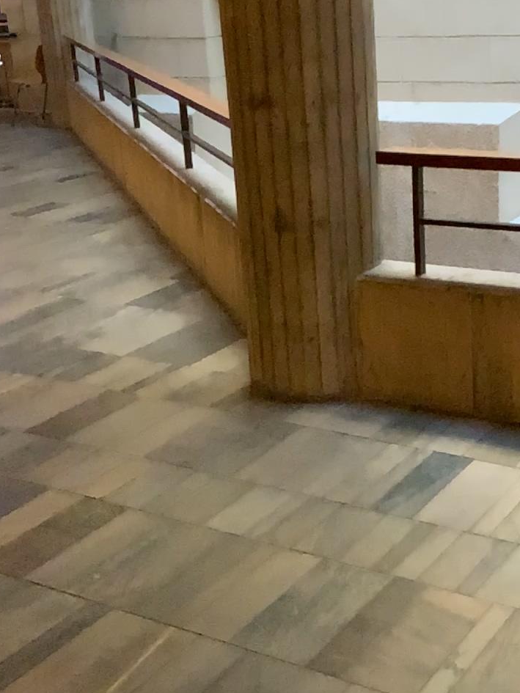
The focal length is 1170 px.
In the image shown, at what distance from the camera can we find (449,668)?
2.69 m

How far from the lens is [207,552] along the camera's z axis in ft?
10.9

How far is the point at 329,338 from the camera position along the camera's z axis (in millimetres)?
4263

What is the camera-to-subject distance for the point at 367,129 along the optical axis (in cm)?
416

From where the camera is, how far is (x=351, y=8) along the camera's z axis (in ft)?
13.1

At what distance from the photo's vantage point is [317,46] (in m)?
3.96

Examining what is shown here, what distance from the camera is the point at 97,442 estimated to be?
4.09 m

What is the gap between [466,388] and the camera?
4052mm

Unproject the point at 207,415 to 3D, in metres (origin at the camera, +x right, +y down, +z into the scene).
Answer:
(-0.19, 0.25, 4.26)

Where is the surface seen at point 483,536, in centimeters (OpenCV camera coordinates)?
(63, 54, 327)

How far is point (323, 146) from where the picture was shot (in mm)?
4067

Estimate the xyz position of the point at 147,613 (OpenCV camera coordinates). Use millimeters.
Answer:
(-285, 683, 3031)
